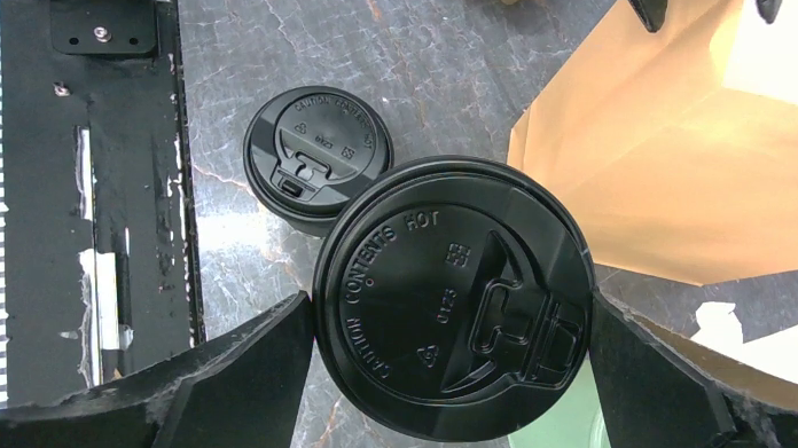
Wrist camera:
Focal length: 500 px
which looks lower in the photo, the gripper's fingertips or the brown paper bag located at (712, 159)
The gripper's fingertips.
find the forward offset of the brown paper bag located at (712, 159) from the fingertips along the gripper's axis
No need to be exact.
10 cm.
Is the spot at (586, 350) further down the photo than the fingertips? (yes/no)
Yes.
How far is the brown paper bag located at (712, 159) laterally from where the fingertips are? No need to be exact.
Right: 12 cm.
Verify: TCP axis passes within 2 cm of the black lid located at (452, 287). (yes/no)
Yes.
